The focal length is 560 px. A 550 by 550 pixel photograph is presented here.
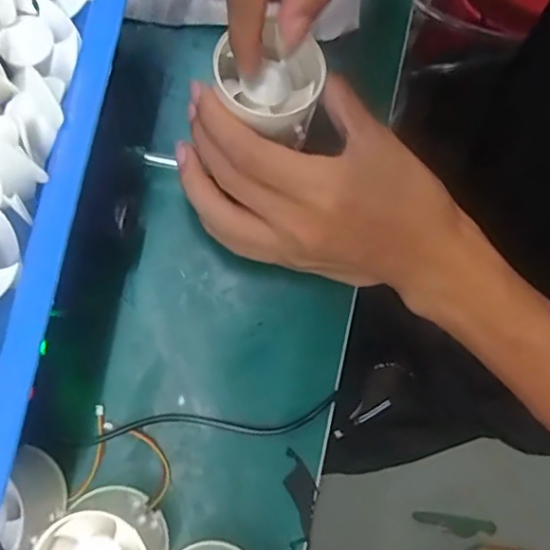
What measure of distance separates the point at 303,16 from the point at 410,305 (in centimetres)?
16.2

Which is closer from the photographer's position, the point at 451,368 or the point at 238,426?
the point at 238,426

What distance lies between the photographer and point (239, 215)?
0.899ft

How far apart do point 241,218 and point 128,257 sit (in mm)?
74

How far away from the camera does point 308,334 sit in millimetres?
313

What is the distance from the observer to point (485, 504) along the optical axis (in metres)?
1.00

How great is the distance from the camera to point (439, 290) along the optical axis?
0.988ft

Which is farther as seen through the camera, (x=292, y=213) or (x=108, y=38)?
(x=292, y=213)

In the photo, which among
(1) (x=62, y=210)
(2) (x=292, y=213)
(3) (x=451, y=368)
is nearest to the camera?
(1) (x=62, y=210)

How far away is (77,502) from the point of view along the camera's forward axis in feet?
0.92

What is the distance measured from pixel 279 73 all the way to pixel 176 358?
0.508 ft

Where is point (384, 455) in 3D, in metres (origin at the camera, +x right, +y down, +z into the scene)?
(0.095, 0.158, 0.496)

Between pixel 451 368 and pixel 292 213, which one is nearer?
pixel 292 213

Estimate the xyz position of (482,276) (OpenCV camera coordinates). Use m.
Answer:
(0.106, 0.001, 0.293)

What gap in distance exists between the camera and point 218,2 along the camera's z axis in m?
0.34

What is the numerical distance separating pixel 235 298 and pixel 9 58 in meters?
0.16

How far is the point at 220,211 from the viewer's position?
0.27m

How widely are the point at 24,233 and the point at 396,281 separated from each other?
0.18m

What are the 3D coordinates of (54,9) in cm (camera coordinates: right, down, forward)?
(-9.9, -11.9, 24.9)

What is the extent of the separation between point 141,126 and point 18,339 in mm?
150

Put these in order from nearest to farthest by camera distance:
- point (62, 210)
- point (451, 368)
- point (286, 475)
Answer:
point (62, 210), point (286, 475), point (451, 368)

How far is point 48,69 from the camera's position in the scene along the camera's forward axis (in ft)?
0.80

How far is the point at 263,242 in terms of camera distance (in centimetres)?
27.7
